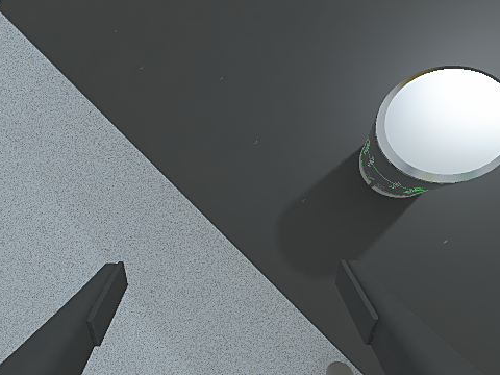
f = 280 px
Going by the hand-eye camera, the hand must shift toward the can up.
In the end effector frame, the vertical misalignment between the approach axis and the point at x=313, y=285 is 5.1 inches down.
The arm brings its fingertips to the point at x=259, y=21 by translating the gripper 1.4 inches to the right, 4.7 inches up and 11.6 inches forward.
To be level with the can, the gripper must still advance 2.5 inches.
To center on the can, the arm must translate right.
